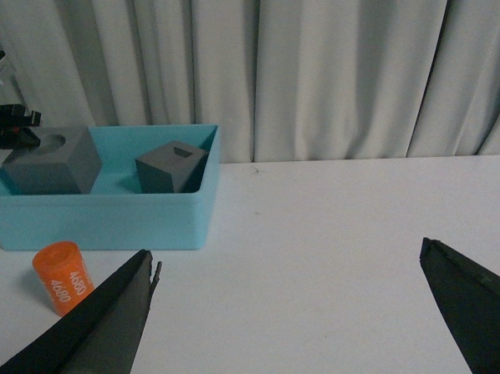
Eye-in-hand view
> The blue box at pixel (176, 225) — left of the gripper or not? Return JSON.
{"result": true}
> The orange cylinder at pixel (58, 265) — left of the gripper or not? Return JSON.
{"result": true}
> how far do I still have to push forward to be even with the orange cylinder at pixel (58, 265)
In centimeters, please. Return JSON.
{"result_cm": 18.3}
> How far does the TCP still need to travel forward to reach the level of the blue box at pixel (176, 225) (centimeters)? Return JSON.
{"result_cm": 28.3}
